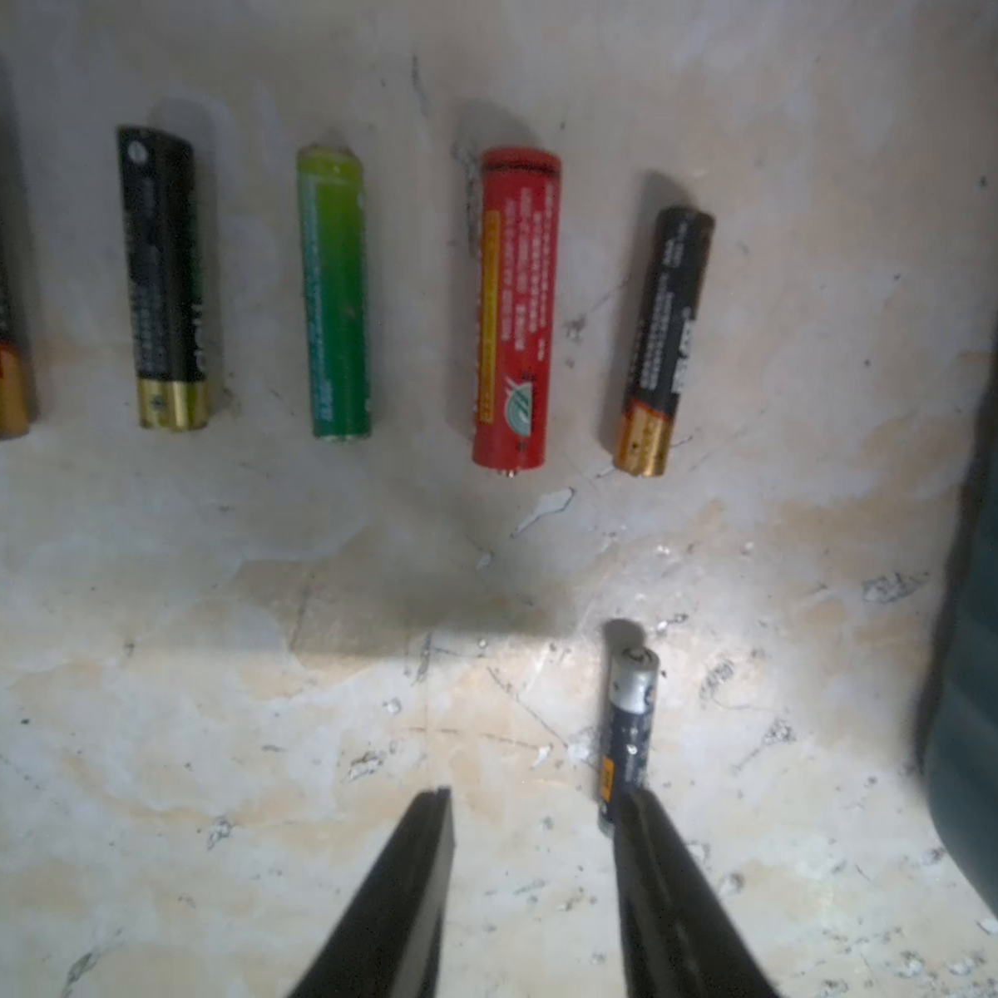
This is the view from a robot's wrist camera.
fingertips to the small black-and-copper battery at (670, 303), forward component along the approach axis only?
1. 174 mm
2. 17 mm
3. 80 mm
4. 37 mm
4
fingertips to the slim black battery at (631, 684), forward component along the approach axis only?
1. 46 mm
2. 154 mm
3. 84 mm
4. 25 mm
4
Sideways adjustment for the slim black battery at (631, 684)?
Right: 17 mm.
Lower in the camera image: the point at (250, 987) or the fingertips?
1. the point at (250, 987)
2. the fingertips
1
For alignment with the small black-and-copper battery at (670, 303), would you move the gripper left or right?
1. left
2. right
2
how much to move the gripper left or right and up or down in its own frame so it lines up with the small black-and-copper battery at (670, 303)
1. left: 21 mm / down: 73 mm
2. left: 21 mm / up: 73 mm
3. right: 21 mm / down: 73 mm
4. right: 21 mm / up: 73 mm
4
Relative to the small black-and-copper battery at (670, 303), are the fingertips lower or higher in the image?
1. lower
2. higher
1
